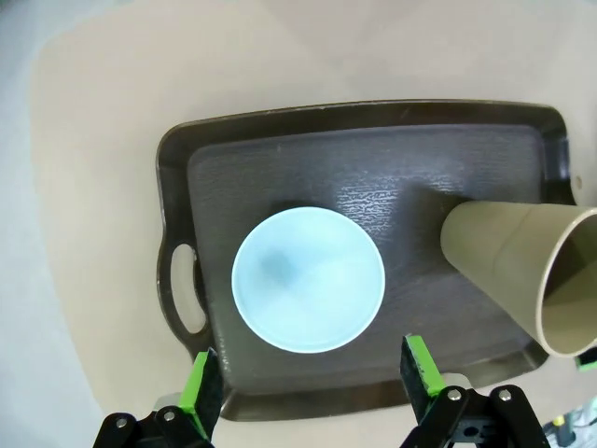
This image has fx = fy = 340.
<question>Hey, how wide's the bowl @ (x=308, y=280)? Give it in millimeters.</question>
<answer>~114 millimeters.</answer>
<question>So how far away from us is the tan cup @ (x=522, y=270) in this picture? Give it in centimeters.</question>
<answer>~15.1 centimeters.</answer>
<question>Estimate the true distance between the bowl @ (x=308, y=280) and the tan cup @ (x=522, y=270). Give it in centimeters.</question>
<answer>~17.2 centimeters.</answer>
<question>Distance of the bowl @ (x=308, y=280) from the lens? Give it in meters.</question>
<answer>~0.282 meters.</answer>
